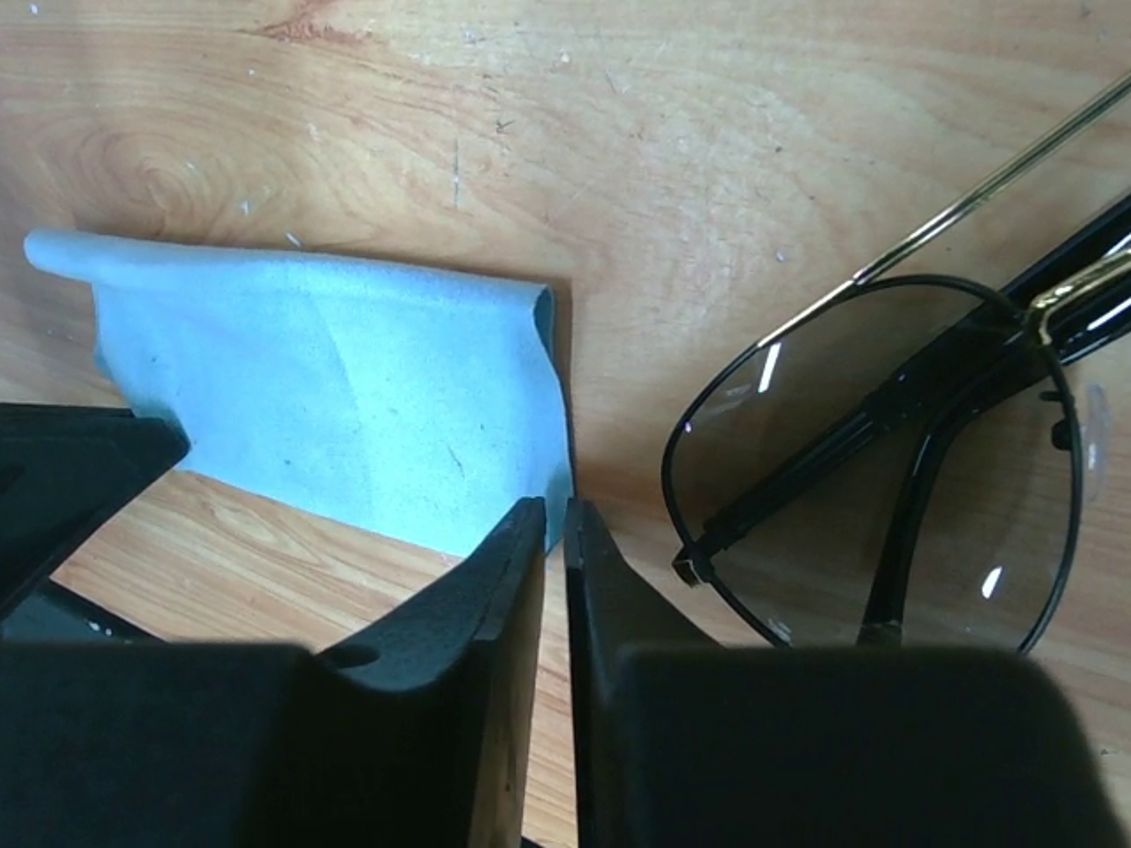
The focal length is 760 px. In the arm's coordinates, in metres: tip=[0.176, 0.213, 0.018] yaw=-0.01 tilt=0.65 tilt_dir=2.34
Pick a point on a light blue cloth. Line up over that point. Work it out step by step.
Light blue cloth: at (350, 375)
Spot straight below the gripper: (566, 508)
Gap right in the image ≈ -0.049 m
Gap up in the image ≈ 0.022 m
Image right, in the arm's axes = (cos(yaw), sin(yaw)) = (cos(-0.01), sin(-0.01)) = (1.000, -0.010)
Image up, in the arm's axes = (-sin(yaw), cos(yaw)) = (0.010, 1.000)
Move = gap right * image right + gap up * image up = -0.049 * (1.000, -0.010) + 0.022 * (0.010, 1.000) = (-0.049, 0.022) m
Target = tip + move = (0.176, 0.213) + (-0.049, 0.022) = (0.127, 0.235) m
Length of the move = sqrt((-0.049)^2 + 0.022^2) = 0.054 m
Already lined up (within 0.02 m)? 0.054 >= 0.02, so no
